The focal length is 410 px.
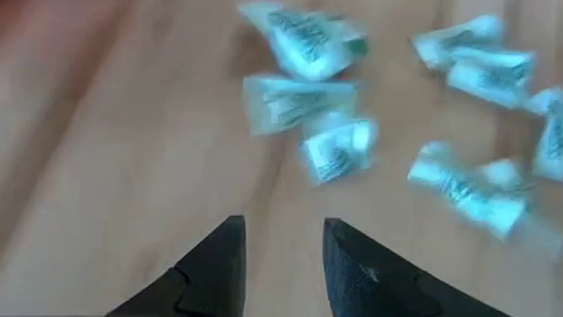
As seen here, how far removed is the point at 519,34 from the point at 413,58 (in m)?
0.100

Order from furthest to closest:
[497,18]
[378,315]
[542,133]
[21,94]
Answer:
[497,18]
[542,133]
[21,94]
[378,315]

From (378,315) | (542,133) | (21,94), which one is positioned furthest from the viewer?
(542,133)

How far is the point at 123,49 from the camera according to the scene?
7.81 inches

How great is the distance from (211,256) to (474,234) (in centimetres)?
19.1

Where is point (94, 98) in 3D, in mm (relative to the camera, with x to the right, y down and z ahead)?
(-88, -28, 185)

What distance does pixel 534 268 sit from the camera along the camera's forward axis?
0.234 m

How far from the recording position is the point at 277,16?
21.9cm

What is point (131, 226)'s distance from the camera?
172 mm

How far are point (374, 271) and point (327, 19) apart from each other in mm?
193

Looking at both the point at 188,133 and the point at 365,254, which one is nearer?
the point at 365,254

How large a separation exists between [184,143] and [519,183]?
7.51 inches

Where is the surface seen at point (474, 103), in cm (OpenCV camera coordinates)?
(12.0, -3.4, 26.2)

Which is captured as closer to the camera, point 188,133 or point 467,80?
point 188,133

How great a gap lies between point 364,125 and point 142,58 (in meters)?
0.122

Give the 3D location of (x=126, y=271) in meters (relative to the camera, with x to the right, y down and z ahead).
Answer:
(-0.065, 0.047, 0.165)

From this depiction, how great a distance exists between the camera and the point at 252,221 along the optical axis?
0.624 ft

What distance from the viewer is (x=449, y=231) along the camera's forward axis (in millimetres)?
224

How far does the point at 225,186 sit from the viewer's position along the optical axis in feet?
0.628

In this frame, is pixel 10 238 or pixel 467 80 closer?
pixel 10 238

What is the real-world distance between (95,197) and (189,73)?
0.078m

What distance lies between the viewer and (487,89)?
252 mm

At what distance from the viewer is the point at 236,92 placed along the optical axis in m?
0.211
